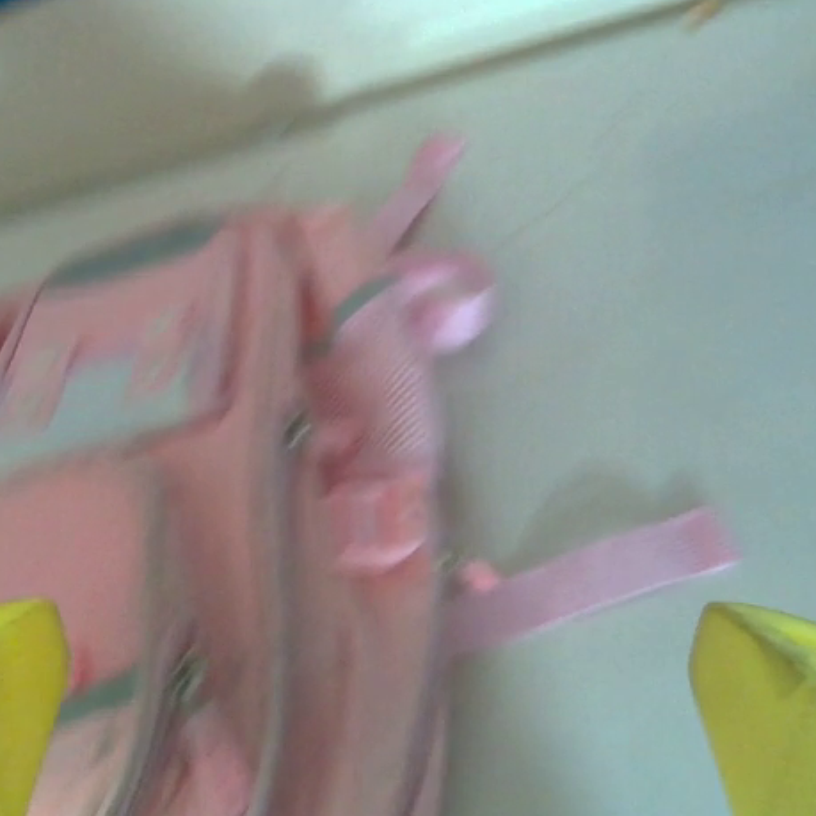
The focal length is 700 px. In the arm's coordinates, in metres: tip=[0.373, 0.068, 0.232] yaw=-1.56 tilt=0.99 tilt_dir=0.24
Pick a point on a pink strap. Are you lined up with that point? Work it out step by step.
Pink strap: at (587, 576)
Going straight down, the gripper lands at: (555, 716)
Gap right in the image: about 0.020 m
Gap up in the image: about 0.054 m
Image right, in the arm's axes = (cos(yaw), sin(yaw)) = (cos(-1.56), sin(-1.56)) = (0.011, -1.000)
Image up, in the arm's axes = (-sin(yaw), cos(yaw)) = (1.000, 0.011)
Move = gap right * image right + gap up * image up = 0.020 * (0.011, -1.000) + 0.054 * (1.000, 0.011) = (0.054, -0.019) m
Target = tip + move = (0.373, 0.068) + (0.054, -0.019) = (0.427, 0.049) m
Length of the move = sqrt(0.054^2 + (-0.019)^2) = 0.057 m
Lined up (within 0.02 m)? 0.057 >= 0.02, so no
